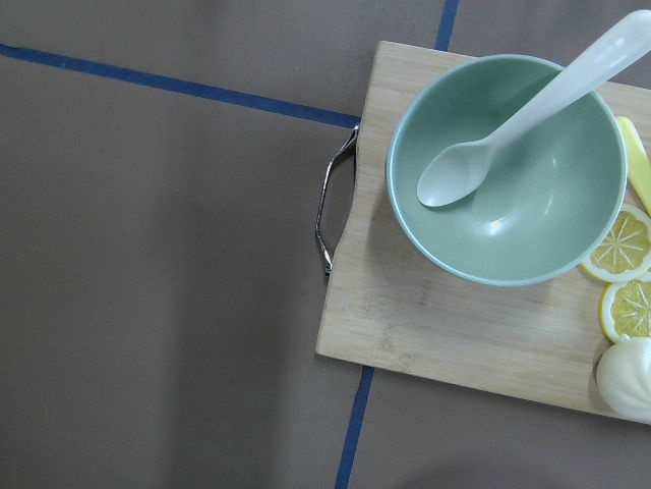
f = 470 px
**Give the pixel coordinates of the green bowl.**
(x=510, y=173)

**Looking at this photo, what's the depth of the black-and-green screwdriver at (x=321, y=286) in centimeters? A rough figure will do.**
I can't find the black-and-green screwdriver in this picture.

